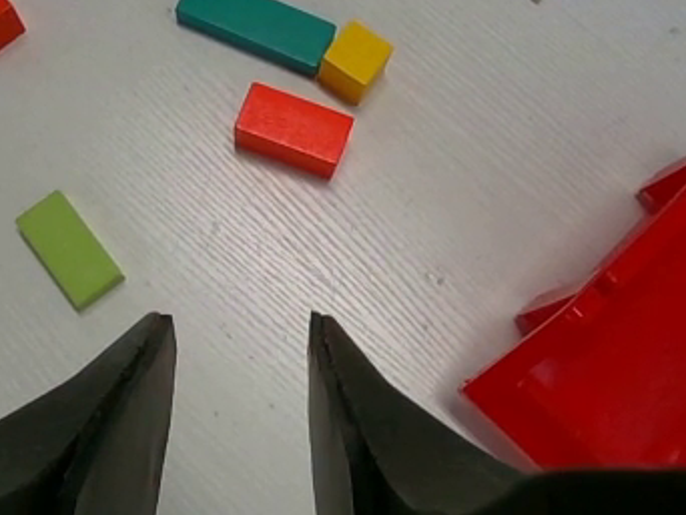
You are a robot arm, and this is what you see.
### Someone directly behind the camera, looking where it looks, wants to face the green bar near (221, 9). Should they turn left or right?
left

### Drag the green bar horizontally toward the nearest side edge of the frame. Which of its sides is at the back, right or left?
right

